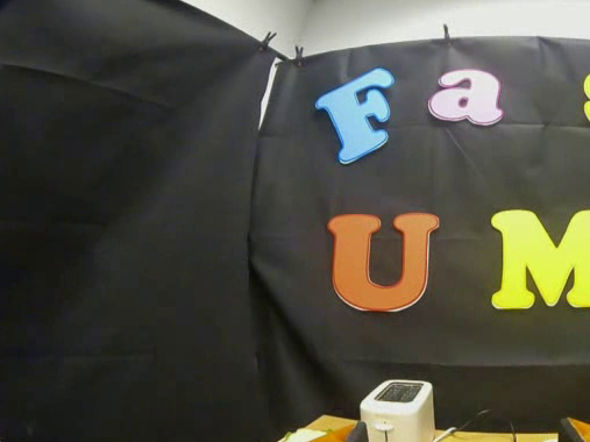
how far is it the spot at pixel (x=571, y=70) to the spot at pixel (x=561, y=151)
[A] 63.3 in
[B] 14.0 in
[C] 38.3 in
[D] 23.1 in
[B]
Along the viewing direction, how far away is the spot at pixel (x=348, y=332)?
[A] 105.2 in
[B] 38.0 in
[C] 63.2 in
[B]
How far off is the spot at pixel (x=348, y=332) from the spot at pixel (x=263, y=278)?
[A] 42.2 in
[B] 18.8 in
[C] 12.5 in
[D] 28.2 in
[C]
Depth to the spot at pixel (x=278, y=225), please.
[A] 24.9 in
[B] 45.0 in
[B]
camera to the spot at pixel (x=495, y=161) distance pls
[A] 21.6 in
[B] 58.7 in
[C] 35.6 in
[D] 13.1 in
[C]
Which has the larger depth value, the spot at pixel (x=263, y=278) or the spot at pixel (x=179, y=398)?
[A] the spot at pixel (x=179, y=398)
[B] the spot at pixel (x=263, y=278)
[B]
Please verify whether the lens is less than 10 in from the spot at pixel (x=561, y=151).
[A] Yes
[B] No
[B]
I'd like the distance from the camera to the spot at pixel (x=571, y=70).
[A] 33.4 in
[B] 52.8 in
[A]
